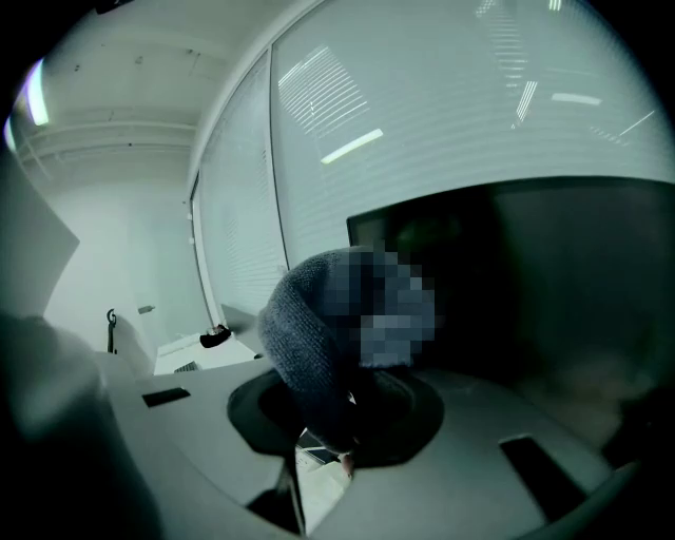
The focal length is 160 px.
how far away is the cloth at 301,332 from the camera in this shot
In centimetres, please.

7.0

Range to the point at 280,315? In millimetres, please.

74

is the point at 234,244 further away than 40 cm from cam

Yes.

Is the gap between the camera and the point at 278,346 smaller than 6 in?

Yes.

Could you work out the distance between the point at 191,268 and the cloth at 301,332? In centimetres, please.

257.5

